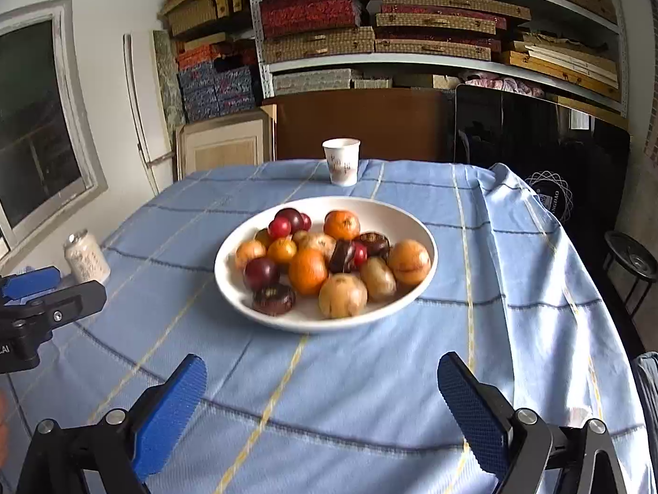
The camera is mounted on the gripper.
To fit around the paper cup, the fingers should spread six centimetres.
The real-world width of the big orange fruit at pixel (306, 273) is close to four centimetres.
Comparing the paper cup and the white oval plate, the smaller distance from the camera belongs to the white oval plate.
